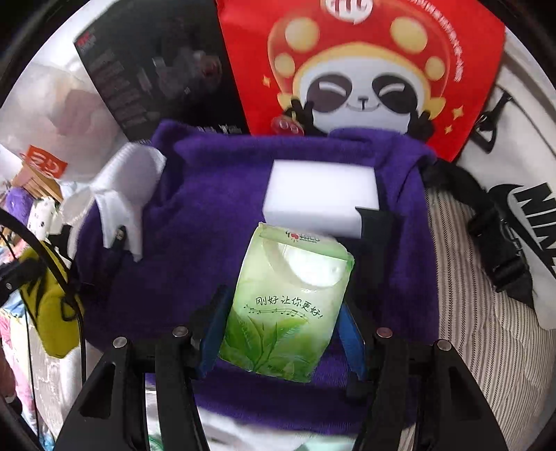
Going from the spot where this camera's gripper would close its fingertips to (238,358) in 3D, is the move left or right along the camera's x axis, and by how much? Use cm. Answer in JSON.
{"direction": "left", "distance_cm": 2.4}

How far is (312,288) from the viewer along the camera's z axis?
9.8cm

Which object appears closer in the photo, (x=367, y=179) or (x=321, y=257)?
(x=321, y=257)

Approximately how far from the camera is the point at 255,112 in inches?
7.31

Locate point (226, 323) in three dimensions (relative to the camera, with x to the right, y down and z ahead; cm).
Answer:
(-2.8, 4.4, 9.8)

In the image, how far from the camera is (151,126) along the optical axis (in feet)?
0.73

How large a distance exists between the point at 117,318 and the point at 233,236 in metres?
0.14

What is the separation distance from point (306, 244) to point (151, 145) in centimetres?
18.8

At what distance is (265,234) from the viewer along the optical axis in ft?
0.34

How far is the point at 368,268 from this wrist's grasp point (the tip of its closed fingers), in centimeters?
5.8

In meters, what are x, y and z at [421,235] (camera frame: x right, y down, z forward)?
(0.095, 0.000, 0.124)

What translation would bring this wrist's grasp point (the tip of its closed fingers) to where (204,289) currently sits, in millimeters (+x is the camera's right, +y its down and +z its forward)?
(-61, 5, 24)

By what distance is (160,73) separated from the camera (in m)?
0.15

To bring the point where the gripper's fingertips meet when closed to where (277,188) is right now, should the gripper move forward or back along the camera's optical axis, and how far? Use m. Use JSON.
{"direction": "forward", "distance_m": 0.020}

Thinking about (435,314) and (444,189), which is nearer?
(435,314)

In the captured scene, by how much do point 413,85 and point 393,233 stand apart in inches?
4.88

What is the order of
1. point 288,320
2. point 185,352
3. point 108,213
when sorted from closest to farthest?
point 185,352
point 288,320
point 108,213

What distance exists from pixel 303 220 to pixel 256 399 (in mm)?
128

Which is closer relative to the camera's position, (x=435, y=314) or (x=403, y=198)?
(x=435, y=314)

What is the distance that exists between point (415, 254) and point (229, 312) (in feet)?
0.40

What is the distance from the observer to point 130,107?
0.19 m

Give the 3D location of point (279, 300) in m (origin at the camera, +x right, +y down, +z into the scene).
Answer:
(-0.001, 0.031, 0.096)

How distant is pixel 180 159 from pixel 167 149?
0.062ft

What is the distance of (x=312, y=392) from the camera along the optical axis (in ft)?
0.36

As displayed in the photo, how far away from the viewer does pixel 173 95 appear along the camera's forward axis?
0.590 ft

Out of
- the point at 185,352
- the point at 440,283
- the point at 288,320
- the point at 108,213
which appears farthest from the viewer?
the point at 108,213

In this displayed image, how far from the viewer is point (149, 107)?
0.635 feet
